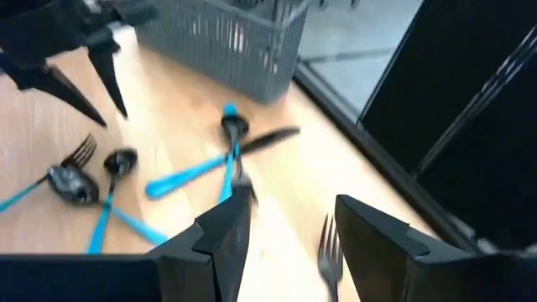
[request] Please state the horizontal and vertical adjustment that aligns the gripper's axis with the light-blue handle located at column 97, row 237. In centimetres, please. A rough figure will do. Digits only. Count left and up as positive.
[reply] (+18, -11)
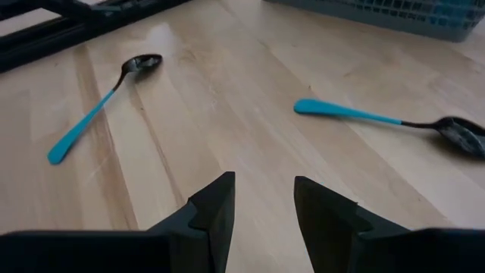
[request] Please state the horizontal and vertical adjustment that aligns the gripper's axis with the basket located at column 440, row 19. In centimetres, please. A rough figure will do. Digits only. Positive means left and up.
[reply] (-24, +9)
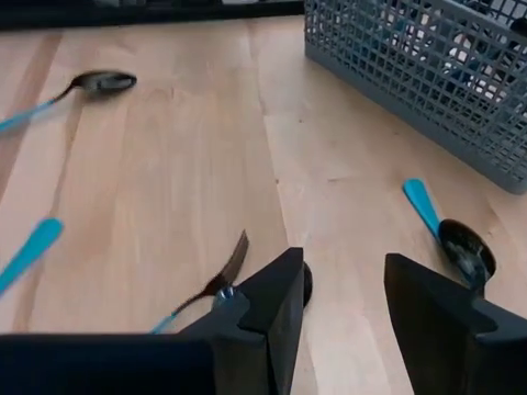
[request] Please state the horizontal and vertical adjustment that aligns the gripper's axis with the spoon located at column 103, row 83. In centimetres, please. A rough figure will do. Digits only. Use signs: + is left and up.
[reply] (+24, +4)
